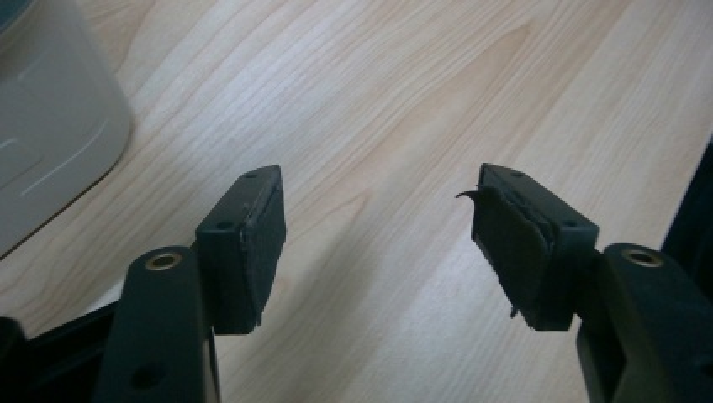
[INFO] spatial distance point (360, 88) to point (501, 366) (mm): 134
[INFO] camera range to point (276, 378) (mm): 127
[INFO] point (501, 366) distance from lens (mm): 144
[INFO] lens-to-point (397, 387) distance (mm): 134
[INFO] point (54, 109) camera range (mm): 96
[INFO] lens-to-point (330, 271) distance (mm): 142
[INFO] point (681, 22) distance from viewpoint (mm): 235
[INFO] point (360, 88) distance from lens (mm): 171
